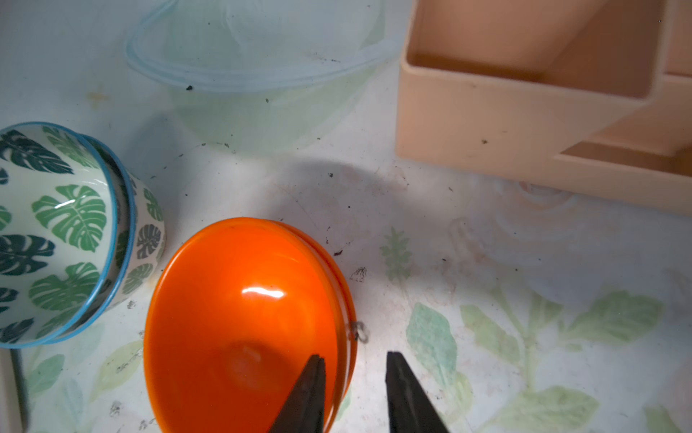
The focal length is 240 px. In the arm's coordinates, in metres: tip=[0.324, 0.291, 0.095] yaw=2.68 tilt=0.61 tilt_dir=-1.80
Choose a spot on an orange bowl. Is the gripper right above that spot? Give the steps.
Orange bowl: at (251, 307)
Going straight down, the gripper lands at: (350, 362)
Gap right in the picture: about -0.062 m
Gap up in the picture: about 0.012 m
Picture right, in the arm's axes = (cos(yaw), sin(yaw)) = (cos(2.68), sin(2.68)) = (-0.895, 0.445)
Picture up, in the arm's axes = (-sin(yaw), cos(yaw)) = (-0.445, -0.895)
Move = gap right * picture right + gap up * picture up = -0.062 * (-0.895, 0.445) + 0.012 * (-0.445, -0.895) = (0.050, -0.038) m
Goal = tip + move = (0.324, 0.291) + (0.050, -0.038) = (0.374, 0.253) m
Length of the move = sqrt(0.050^2 + (-0.038)^2) = 0.063 m
Lined up (within 0.02 m)? 0.063 >= 0.02, so no
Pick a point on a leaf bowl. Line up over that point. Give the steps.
Leaf bowl: at (66, 275)
Going straight down, the gripper lands at: (350, 362)
Gap right in the picture: about -0.222 m
Gap up in the picture: about 0.024 m
Picture right, in the arm's axes = (cos(yaw), sin(yaw)) = (cos(2.68), sin(2.68)) = (-0.895, 0.445)
Picture up, in the arm's axes = (-sin(yaw), cos(yaw)) = (-0.445, -0.895)
Move = gap right * picture right + gap up * picture up = -0.222 * (-0.895, 0.445) + 0.024 * (-0.445, -0.895) = (0.188, -0.120) m
Goal = tip + move = (0.324, 0.291) + (0.188, -0.120) = (0.512, 0.171) m
Length of the move = sqrt(0.188^2 + (-0.120)^2) = 0.223 m
Lined up to begin with (within 0.02 m)? 0.223 >= 0.02, so no
